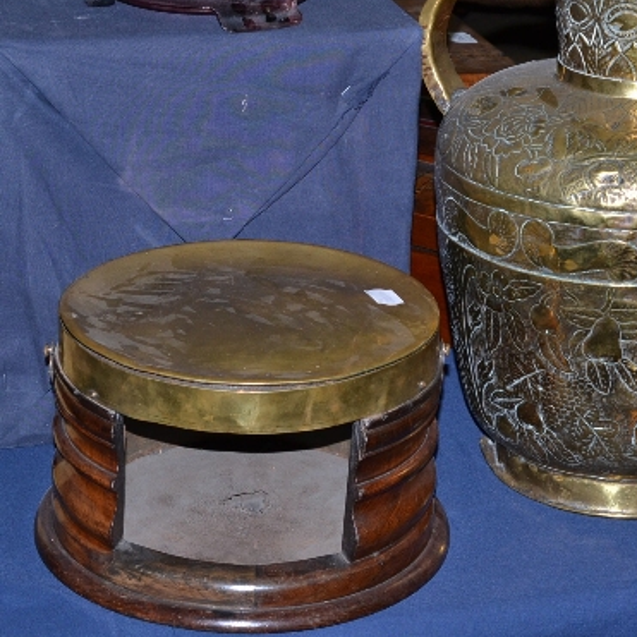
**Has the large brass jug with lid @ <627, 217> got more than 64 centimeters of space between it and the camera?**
Yes

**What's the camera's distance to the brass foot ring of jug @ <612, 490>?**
172 centimeters

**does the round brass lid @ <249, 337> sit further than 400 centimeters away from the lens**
No

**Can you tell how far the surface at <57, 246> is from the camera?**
179 centimeters

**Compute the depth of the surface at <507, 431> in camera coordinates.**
173 centimeters

